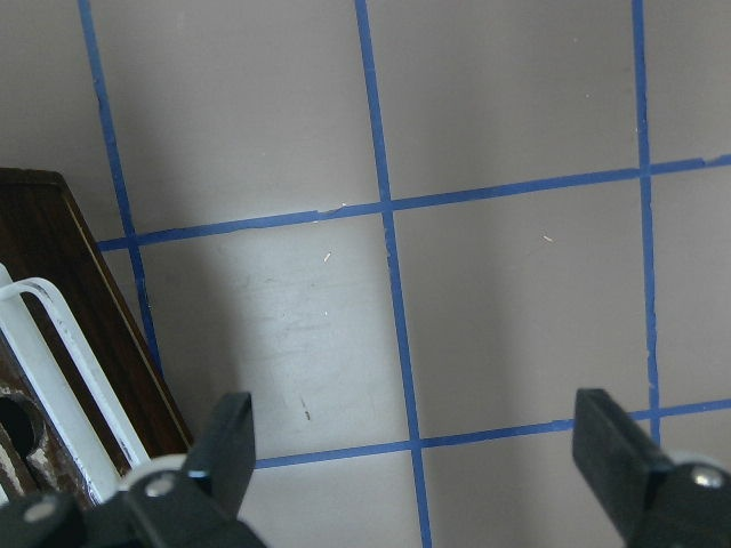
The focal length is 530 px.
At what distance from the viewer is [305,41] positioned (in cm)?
46.3

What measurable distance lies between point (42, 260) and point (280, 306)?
0.638 ft

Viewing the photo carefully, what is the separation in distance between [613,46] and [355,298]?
32.0 cm

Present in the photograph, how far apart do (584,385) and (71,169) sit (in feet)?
1.698

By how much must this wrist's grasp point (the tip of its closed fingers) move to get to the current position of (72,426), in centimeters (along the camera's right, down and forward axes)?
(-20.8, 6.2, 18.7)

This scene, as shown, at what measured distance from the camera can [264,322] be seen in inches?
19.80

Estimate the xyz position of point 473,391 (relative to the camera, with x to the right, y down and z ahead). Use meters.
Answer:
(0.096, 0.115, 0.517)

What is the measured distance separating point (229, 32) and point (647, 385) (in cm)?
50.6

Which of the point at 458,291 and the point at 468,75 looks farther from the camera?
the point at 458,291

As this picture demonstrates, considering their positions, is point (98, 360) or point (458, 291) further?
point (458, 291)

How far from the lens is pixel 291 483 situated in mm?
531

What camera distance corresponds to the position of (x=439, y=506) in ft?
1.764

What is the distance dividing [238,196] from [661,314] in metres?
0.412

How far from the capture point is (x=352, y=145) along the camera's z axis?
47.8 centimetres

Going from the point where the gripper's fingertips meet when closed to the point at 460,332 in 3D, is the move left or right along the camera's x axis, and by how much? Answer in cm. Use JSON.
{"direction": "right", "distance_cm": 7.0}

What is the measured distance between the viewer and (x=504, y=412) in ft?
1.709

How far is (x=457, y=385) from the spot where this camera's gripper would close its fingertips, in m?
0.370

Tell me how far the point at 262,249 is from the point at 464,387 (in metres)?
0.233

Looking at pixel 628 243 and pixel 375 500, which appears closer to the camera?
pixel 628 243

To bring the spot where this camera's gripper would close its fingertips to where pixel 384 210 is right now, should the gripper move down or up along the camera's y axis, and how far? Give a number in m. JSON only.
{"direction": "up", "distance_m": 0.095}

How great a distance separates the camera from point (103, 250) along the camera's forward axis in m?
0.489

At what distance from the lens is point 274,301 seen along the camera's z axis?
1.641 feet

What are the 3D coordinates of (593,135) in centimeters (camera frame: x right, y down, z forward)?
(19.6, -12.3, 47.9)

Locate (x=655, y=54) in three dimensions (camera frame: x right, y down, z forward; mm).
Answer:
(247, -192, 468)

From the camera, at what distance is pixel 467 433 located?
1.721 feet
